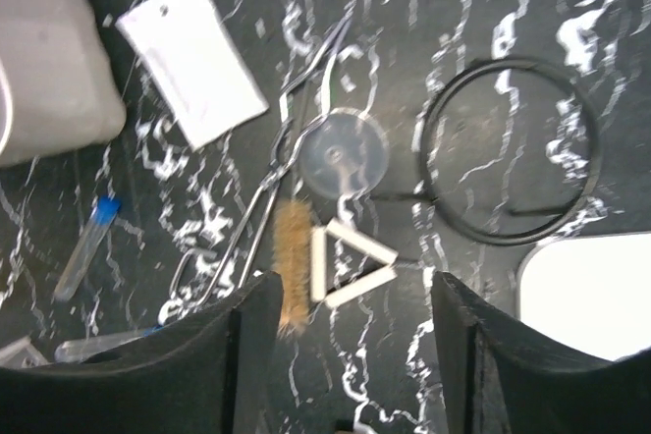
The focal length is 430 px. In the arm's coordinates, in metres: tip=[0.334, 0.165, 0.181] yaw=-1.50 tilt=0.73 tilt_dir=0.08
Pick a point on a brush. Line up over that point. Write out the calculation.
Brush: pixel (294, 224)
Spot straight below the gripper: (364, 223)
Offset right in the picture ≈ -0.048 m
Offset up in the picture ≈ 0.001 m
Picture right, in the arm's axes = (cos(yaw), sin(yaw)) = (cos(-1.50), sin(-1.50)) = (0.071, -0.997)
Picture up, in the arm's axes = (-sin(yaw), cos(yaw)) = (0.997, 0.071)
Move = offset right * picture right + offset up * picture up = -0.048 * (0.071, -0.997) + 0.001 * (0.997, 0.071) = (-0.002, 0.048) m
New position = tip + move = (0.334, 0.165) + (-0.002, 0.048) = (0.332, 0.213) m
Distance to move = sqrt((-0.002)^2 + 0.048^2) = 0.048 m
Lined up to begin with (within 0.02 m)? 0.048 >= 0.02, so no
